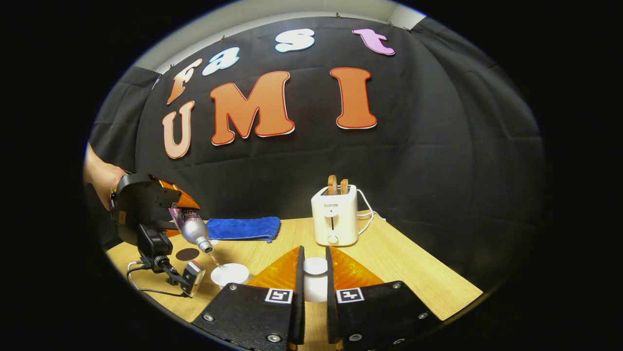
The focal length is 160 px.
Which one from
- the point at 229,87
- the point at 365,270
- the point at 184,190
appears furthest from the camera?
the point at 184,190

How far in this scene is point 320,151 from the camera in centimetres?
56.2

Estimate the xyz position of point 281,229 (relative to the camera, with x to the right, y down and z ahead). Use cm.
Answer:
(-11.9, 21.6, 55.5)

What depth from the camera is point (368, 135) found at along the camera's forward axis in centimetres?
53.5

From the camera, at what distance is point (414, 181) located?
53.6 centimetres

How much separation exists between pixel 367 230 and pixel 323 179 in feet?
0.880

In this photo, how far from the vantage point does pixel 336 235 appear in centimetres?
37.7

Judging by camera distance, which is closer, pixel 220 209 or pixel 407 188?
pixel 407 188

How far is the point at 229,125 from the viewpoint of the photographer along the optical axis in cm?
53.1

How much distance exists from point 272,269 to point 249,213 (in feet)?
1.934

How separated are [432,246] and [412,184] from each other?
1.153ft

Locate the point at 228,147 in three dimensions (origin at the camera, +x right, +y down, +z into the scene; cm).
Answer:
(-34.2, -14.9, 55.2)

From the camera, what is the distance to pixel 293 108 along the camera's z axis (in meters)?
0.516

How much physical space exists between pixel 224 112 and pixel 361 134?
0.568m

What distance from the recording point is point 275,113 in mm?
520

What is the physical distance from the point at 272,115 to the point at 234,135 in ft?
0.579

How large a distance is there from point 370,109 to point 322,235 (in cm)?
51.7

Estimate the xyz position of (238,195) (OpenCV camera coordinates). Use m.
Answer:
(-0.316, 0.074, 0.602)

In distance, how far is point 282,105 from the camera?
1.678ft

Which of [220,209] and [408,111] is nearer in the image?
[408,111]

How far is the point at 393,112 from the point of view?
1.632ft

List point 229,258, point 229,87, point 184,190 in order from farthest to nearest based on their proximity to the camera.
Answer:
point 184,190 → point 229,87 → point 229,258

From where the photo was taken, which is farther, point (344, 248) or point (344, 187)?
point (344, 187)
